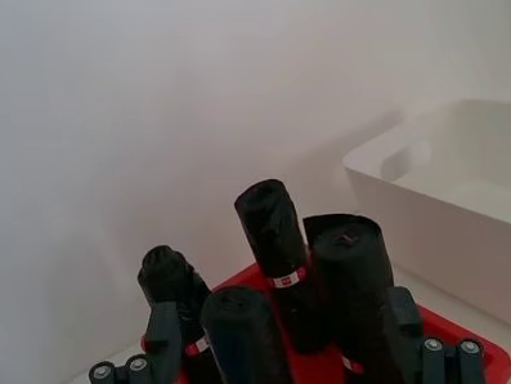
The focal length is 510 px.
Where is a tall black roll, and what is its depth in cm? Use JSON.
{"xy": [265, 209], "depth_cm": 39.1}
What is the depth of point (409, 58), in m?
0.658
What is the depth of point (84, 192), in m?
0.488
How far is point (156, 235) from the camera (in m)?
0.532
